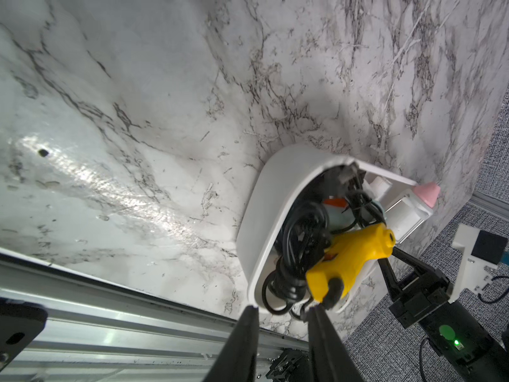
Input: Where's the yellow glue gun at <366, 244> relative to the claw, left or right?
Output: right
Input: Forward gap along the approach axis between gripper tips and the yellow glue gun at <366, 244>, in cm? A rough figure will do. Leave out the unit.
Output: 8
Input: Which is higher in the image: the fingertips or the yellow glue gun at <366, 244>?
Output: the yellow glue gun at <366, 244>
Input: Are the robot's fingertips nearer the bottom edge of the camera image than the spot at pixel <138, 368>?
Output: no
